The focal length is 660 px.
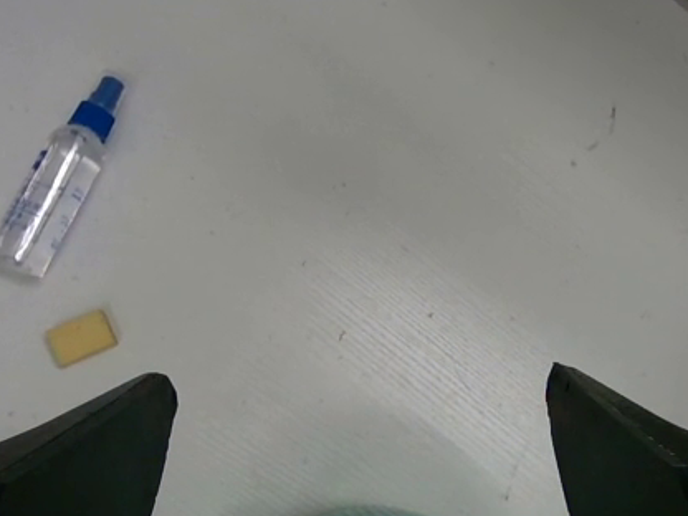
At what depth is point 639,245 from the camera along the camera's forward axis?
0.448 meters

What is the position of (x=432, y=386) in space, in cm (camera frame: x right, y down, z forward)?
(5.6, 8.1, 40.7)

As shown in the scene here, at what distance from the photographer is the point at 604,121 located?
0.469 meters

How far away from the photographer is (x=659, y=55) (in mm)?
489

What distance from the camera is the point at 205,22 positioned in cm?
44.8

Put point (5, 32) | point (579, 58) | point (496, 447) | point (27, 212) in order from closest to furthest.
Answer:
point (27, 212) < point (496, 447) < point (5, 32) < point (579, 58)

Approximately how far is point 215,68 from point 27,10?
0.401ft

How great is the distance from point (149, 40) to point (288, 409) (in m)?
0.254

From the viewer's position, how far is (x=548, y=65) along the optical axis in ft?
1.556

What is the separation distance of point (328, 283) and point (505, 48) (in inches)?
8.53

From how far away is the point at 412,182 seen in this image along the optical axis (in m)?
0.439

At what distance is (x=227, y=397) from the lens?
39.1cm

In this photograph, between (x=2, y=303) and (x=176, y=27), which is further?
(x=176, y=27)

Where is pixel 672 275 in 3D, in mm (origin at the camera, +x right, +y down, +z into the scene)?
(231, 12, 446)

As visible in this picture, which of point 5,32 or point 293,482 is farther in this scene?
point 5,32

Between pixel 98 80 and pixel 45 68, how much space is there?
0.033 meters

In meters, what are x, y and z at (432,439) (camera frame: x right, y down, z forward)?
(0.055, 0.113, 0.399)

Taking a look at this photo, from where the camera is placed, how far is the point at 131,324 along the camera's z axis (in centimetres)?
39.5

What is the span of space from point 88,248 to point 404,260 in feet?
0.637

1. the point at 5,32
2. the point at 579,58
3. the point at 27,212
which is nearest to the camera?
the point at 27,212

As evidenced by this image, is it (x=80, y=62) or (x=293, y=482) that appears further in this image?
(x=80, y=62)

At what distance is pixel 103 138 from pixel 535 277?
0.287 metres

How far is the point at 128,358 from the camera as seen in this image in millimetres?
389
